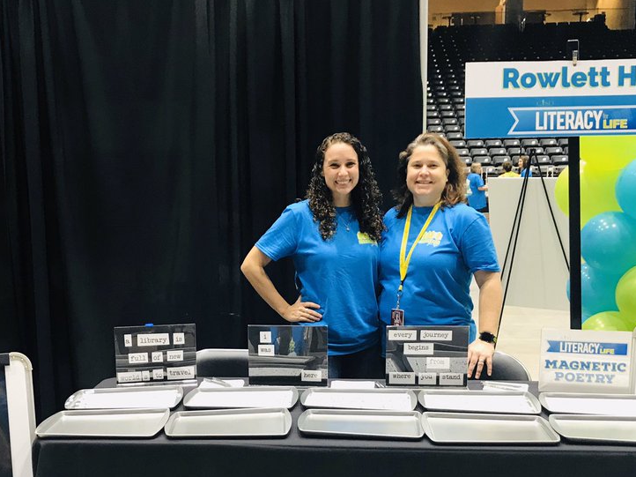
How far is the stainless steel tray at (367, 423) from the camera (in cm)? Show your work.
Opposite edges: (296, 424), (421, 425)
True size ≈ 28.7 cm
Apparent size = √((421 - 296)² + (425 - 424)²) = 125 px
Focal length ≈ 720 px
Distance from the camera = focal length · true size / apparent size = 720 · 28.7 / 125 = 165.3 cm
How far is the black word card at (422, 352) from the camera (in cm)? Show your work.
Opposite edges: (385, 355), (467, 355)
True size ≈ 21.4 cm
Apparent size = 467 - 385 = 82 px
Distance from the camera = focal length · true size / apparent size = 720 · 21.4 / 82 = 187.9 cm
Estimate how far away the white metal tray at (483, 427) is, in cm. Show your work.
Opposite edges: (423, 428), (555, 432)
True size ≈ 29.8 cm
Apparent size = √((555 - 423)² + (432 - 428)²) = 132 px
Distance from the camera = focal length · true size / apparent size = 720 · 29.8 / 132 = 162.5 cm
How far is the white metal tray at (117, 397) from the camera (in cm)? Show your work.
Opposite edges: (67, 400), (183, 397)
True size ≈ 30.3 cm
Apparent size = √((183 - 67)² + (400 - 397)²) = 116 px
Distance from the camera = focal length · true size / apparent size = 720 · 30.3 / 116 = 188.1 cm
